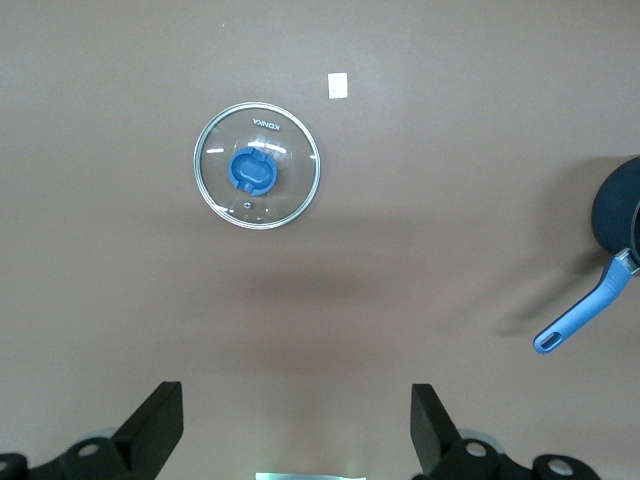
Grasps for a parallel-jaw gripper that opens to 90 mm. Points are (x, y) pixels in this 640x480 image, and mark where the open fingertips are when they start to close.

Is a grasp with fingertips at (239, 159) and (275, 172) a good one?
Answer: No

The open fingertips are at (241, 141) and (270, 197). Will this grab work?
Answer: Yes

